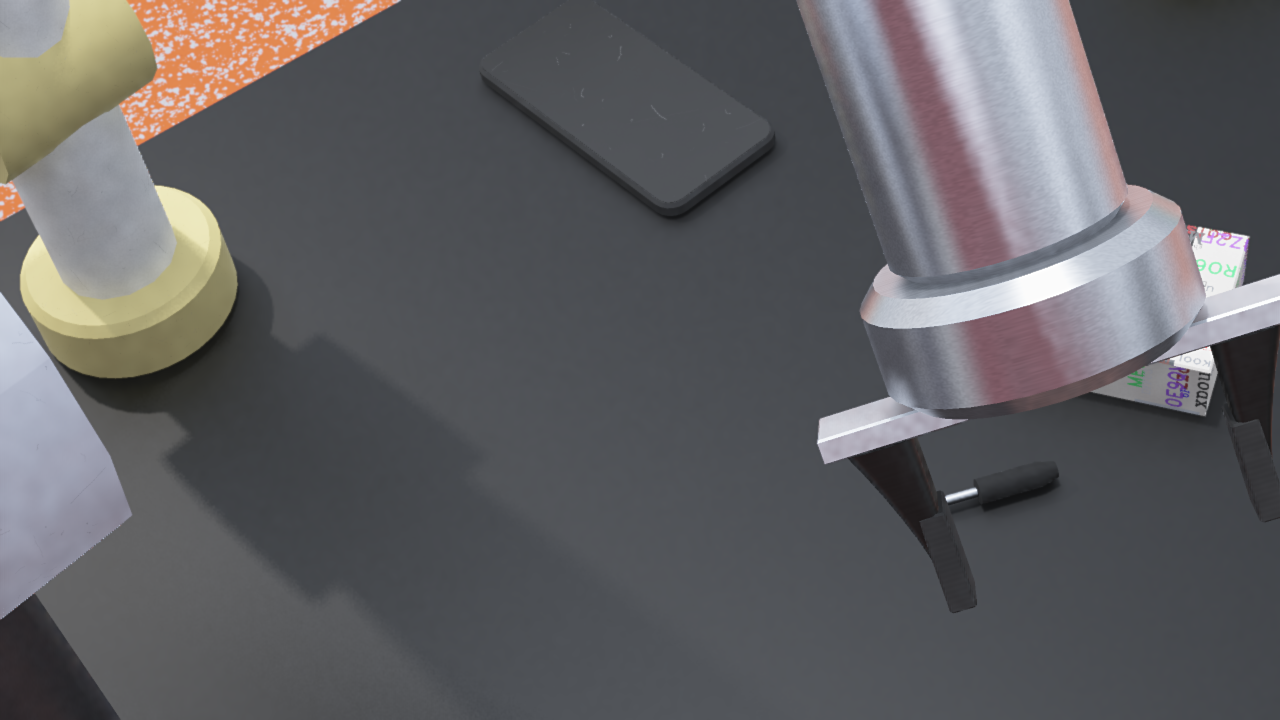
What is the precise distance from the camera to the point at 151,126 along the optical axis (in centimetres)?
235.1

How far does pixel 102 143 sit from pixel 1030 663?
0.421 meters

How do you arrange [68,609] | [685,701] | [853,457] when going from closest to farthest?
[853,457] < [685,701] < [68,609]

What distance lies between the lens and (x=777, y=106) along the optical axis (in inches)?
39.65

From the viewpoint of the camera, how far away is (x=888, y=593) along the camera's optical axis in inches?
32.77

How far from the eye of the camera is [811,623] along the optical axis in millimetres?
828

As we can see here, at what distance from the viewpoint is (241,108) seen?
105.3cm

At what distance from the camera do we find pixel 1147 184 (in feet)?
3.109

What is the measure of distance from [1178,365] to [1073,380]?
0.431 meters

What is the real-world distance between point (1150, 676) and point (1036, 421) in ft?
0.406

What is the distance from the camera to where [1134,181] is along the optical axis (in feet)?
3.116

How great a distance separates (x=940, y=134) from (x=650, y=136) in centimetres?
56.7

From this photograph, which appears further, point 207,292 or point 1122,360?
point 207,292

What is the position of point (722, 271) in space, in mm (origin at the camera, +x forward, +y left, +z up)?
(947, -36, 39)

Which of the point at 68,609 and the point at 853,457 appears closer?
the point at 853,457

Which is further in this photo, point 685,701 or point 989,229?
point 685,701

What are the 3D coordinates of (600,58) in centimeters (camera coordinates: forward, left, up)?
(103.1, 1.9, 14.3)

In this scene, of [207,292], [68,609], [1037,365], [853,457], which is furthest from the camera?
[207,292]

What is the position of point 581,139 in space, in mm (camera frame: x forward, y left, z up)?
(998, 27, 101)

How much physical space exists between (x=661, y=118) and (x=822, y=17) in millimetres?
564

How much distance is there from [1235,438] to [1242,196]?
499mm

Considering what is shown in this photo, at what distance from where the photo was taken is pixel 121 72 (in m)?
0.856

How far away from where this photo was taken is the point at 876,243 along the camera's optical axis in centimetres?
94.6
